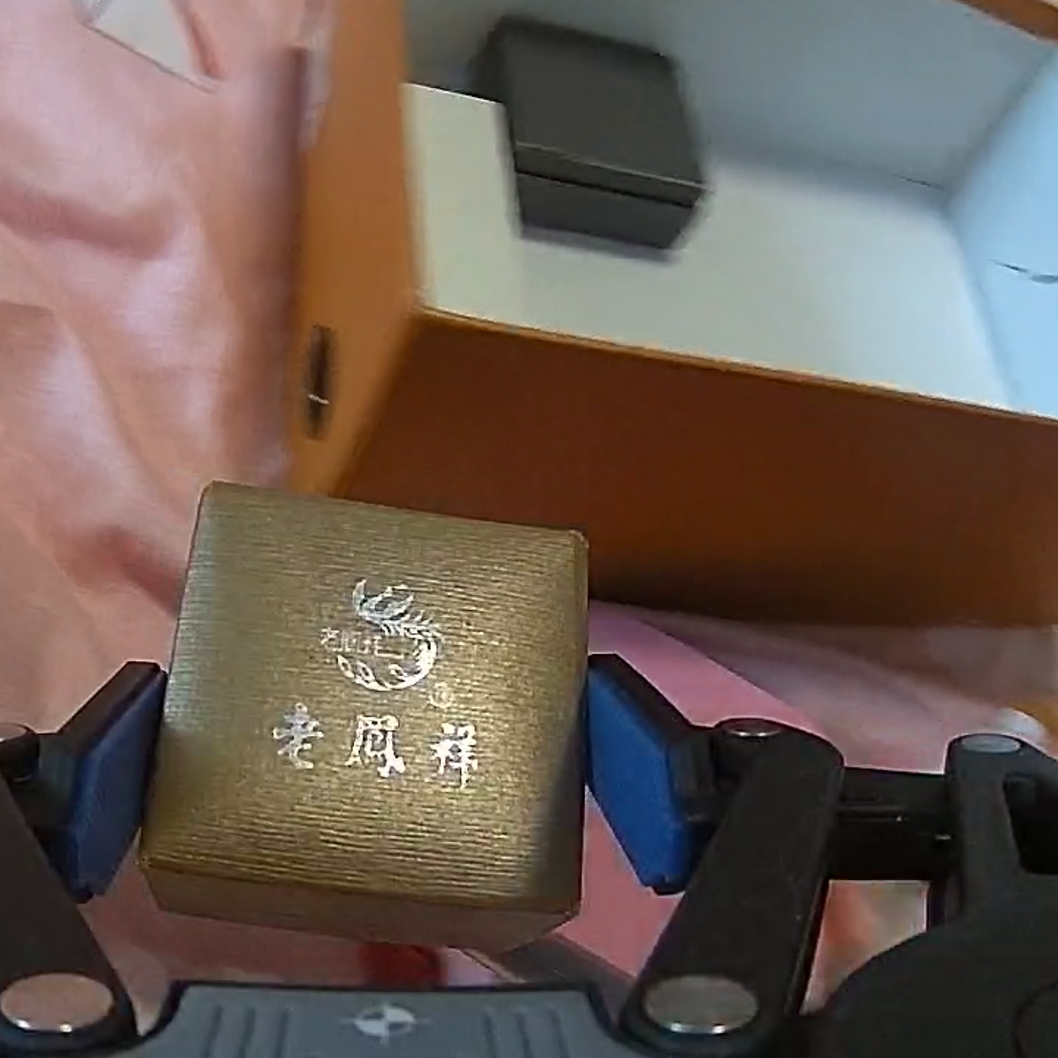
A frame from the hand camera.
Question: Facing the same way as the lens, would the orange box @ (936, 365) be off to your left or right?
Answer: Right.

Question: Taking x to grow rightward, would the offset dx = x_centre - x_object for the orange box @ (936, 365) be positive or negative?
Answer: Negative.

